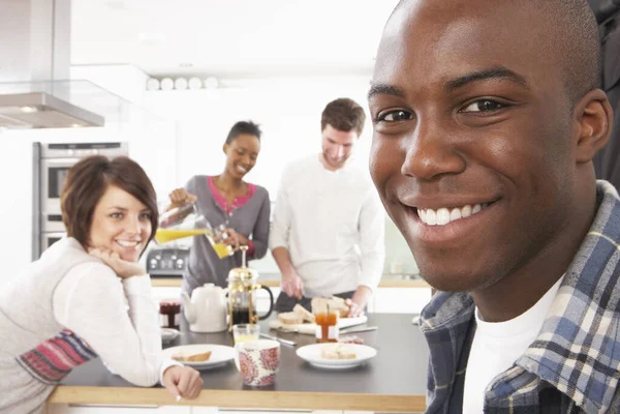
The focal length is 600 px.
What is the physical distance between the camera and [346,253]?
254cm

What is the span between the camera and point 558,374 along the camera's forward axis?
21.7 inches

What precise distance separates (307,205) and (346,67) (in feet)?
8.13

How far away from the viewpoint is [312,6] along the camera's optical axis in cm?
346

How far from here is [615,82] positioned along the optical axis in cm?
72

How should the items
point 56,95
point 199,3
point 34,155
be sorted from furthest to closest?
point 34,155 > point 199,3 > point 56,95

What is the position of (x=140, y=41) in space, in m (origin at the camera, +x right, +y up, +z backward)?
(-1.17, 1.13, -4.11)

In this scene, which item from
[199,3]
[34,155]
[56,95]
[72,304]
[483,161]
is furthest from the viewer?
[34,155]

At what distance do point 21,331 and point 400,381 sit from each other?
0.88 meters

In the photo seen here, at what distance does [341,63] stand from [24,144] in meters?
2.43

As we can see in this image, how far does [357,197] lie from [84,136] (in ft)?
8.74

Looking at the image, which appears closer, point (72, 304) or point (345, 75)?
point (72, 304)

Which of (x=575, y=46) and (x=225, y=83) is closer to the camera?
(x=575, y=46)

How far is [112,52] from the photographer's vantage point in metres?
4.32

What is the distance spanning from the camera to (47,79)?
2.42 metres

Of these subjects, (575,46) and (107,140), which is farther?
(107,140)

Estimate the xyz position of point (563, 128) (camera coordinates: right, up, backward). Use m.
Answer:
(0.22, 0.07, -0.51)

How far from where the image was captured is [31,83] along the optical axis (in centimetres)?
234

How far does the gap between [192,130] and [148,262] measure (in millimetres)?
1220

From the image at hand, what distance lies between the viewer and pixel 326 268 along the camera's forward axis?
249 centimetres

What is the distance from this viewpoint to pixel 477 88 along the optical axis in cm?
50

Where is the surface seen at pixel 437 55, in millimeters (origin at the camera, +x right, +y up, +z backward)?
(112, 133, -525)

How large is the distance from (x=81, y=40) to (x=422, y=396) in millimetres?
3648
